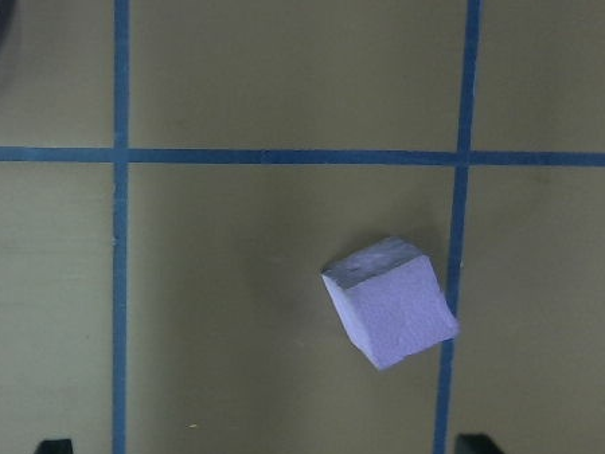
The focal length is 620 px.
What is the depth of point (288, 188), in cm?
43.4
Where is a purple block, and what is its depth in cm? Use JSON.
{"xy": [391, 302], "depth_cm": 38.4}
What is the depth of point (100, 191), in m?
0.428
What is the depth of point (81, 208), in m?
0.429
